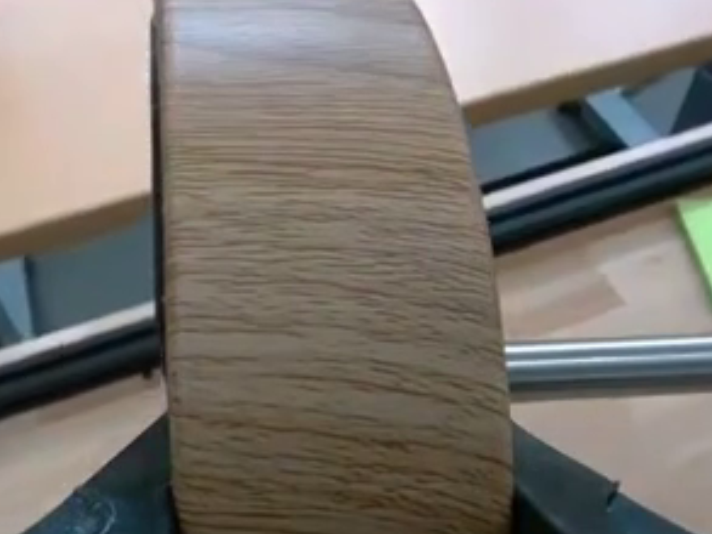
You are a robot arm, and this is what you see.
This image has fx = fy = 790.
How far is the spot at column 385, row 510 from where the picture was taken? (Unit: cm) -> 7.5 cm.
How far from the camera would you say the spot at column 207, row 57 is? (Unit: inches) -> 3.6 in.
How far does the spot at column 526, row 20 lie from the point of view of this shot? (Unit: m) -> 0.612 m.
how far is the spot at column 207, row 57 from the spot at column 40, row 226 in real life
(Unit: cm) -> 44.9 cm.
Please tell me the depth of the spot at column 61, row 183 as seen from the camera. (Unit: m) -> 0.523 m.
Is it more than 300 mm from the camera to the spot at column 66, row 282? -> Yes.
